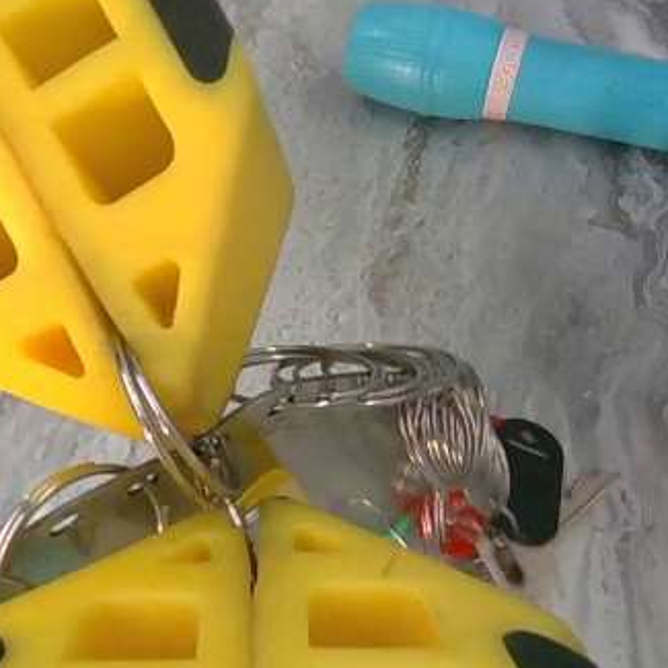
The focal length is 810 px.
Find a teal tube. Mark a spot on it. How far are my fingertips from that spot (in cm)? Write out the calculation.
Where the fingertips would meet: pixel (254, 547), depth ≈ 9.3 cm
Teal tube: pixel (422, 58), depth ≈ 32.0 cm
Forward = object depth − fingertip depth = 32.0 − 9.3 = 22.7 cm
Right of the fingertips ≈ 7.0 cm
Down from the fingertips ≈ -10.9 cm
Straight-line distance = √(forward² + right² + down²) = √(22.7² + 7.0² + (-10.9)²) = 26.1 cm
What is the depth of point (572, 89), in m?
0.305
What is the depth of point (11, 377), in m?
0.080
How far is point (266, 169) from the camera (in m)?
0.087
